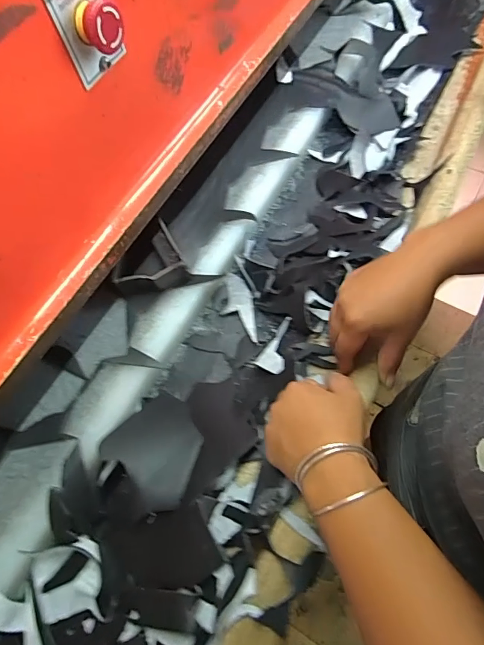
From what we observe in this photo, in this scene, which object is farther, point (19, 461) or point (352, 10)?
point (352, 10)

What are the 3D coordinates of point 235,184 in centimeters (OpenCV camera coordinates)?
(-0.9, -18.9, 57.5)

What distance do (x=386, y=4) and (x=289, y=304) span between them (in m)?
0.599

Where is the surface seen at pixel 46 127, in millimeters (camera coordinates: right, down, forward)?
(-172, -171, 375)

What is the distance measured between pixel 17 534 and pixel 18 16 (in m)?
0.442

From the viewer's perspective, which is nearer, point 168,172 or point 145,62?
point 145,62

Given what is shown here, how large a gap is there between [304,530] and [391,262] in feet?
0.832

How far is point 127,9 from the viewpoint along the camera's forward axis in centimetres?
39.4

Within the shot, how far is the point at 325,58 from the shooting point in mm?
674

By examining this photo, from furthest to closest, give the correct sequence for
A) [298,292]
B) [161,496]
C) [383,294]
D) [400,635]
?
1. [298,292]
2. [161,496]
3. [383,294]
4. [400,635]

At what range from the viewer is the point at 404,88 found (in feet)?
2.165

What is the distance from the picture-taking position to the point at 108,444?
0.437 m

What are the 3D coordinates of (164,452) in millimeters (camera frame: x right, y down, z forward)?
(-81, 138, 433)

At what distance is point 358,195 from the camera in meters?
0.548

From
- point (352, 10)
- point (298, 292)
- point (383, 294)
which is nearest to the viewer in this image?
point (383, 294)

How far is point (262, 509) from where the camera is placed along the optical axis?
396 millimetres

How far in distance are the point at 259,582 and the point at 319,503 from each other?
11.2 centimetres

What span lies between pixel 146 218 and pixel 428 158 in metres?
0.400

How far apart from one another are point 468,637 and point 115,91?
51.6 centimetres

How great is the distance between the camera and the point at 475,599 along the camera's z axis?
23.9 centimetres

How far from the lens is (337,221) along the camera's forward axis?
0.549 meters

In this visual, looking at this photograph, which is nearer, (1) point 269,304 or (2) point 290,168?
(1) point 269,304

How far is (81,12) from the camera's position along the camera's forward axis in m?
0.351
